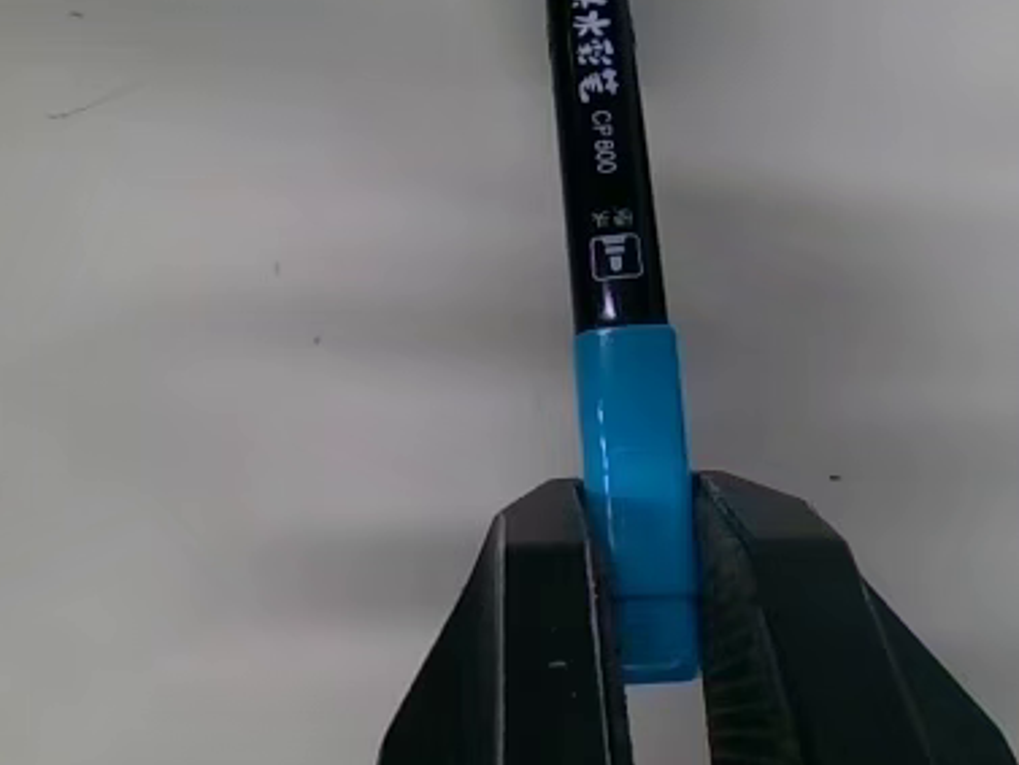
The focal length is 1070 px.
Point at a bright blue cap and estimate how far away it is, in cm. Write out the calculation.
Location: (625, 441)
Edges: (623, 328), (658, 681)
Span in pixels = sqrt((658 - 623)**2 + (681 - 328)**2) = 355 px
Real span ~ 3.3 cm
Distance from the camera = focal length * real span / span in pixels = 1070 * 3.3 / 355 = 9.9 cm
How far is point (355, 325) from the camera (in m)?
0.174
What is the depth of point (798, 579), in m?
0.075
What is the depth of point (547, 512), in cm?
8.8
